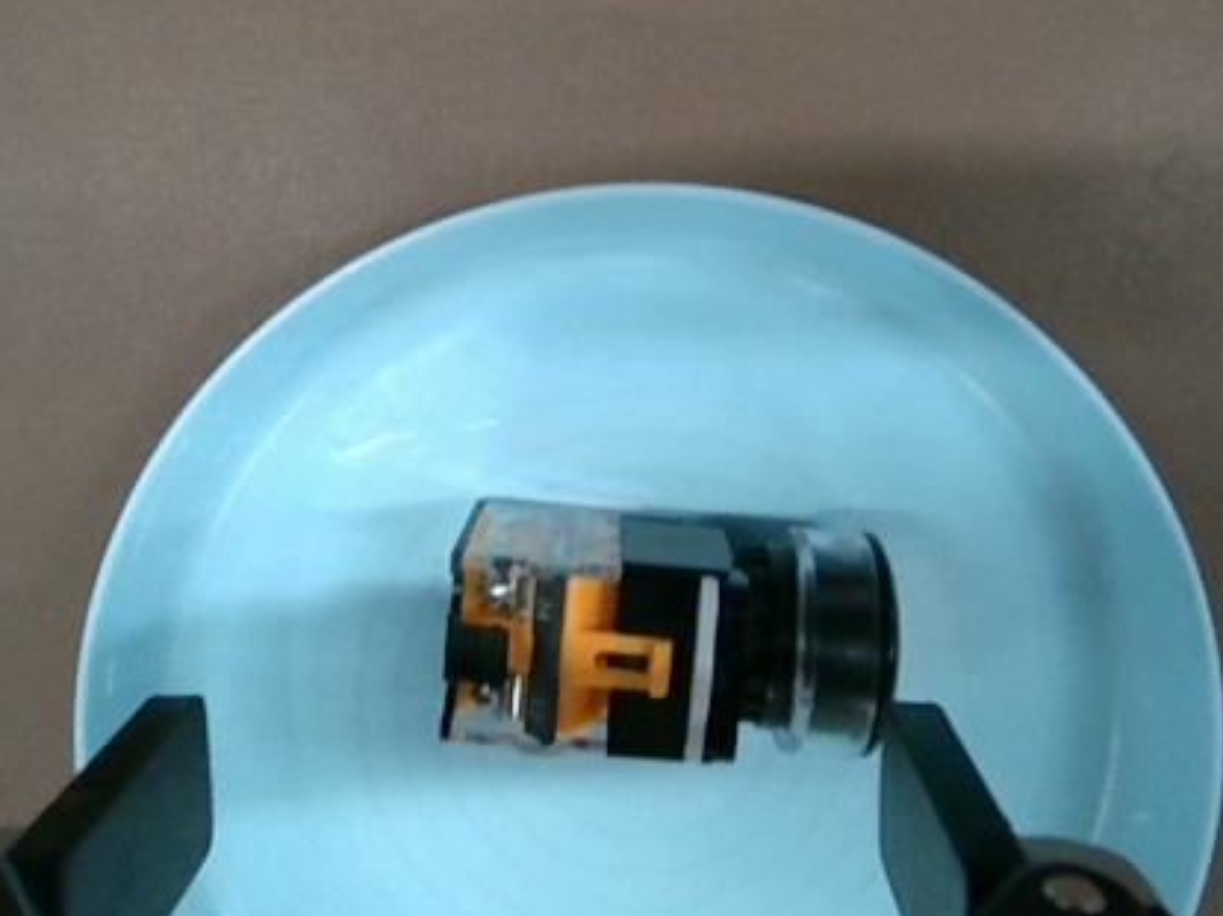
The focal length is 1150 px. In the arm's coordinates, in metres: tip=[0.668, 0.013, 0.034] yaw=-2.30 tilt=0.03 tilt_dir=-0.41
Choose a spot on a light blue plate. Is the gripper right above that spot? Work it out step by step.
Light blue plate: at (617, 349)
Where the gripper would land: (545, 758)
Error right in the image: about 0.012 m
Error up in the image: about 0.057 m
Image right, in the arm's axes = (cos(yaw), sin(yaw)) = (cos(-2.30), sin(-2.30)) = (-0.666, -0.746)
Image up, in the arm's axes = (-sin(yaw), cos(yaw)) = (0.746, -0.666)
Move = error right * image right + error up * image up = 0.012 * (-0.666, -0.746) + 0.057 * (0.746, -0.666) = (0.035, -0.047) m
New position = tip + move = (0.668, 0.013) + (0.035, -0.047) = (0.703, -0.034) m
Distance to move = sqrt(0.035^2 + (-0.047)^2) = 0.059 m
Lined up (within 0.02 m)? 0.059 >= 0.02, so no
